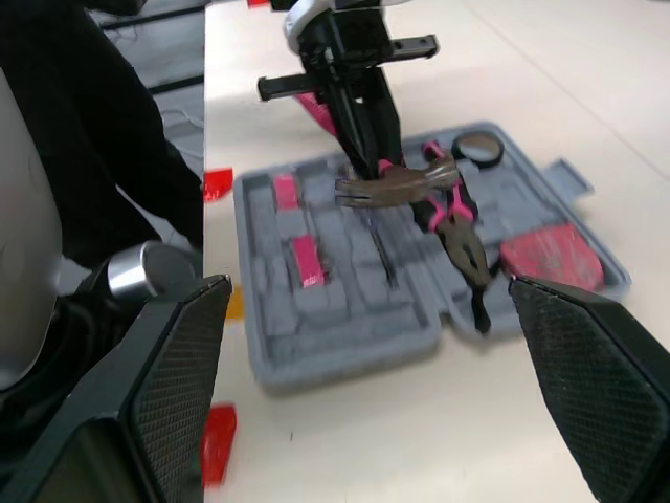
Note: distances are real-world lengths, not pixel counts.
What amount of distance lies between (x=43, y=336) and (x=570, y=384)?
10.81 inches

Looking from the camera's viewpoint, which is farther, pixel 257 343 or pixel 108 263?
pixel 108 263

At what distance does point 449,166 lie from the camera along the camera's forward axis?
0.802ft

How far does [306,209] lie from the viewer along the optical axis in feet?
1.09

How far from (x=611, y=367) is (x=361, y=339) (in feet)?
0.62

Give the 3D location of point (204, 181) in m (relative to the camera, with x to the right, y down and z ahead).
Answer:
(-0.127, -0.067, 0.394)

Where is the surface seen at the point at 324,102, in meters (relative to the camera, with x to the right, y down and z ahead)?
(-0.009, -0.103, 0.282)

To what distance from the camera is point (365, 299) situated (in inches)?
10.56

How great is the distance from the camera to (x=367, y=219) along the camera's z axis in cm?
31.6

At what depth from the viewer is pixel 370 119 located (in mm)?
267

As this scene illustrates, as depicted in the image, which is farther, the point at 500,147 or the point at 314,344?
the point at 500,147

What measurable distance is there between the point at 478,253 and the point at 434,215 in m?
0.04

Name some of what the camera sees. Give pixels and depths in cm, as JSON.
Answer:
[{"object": "tape roll", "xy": [478, 148], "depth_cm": 35.8}]

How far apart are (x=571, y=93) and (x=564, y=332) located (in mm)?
446

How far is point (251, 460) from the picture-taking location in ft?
0.74

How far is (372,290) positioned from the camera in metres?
0.27

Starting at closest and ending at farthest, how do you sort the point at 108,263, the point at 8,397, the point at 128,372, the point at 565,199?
the point at 128,372, the point at 8,397, the point at 565,199, the point at 108,263

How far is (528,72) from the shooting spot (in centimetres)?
46.5
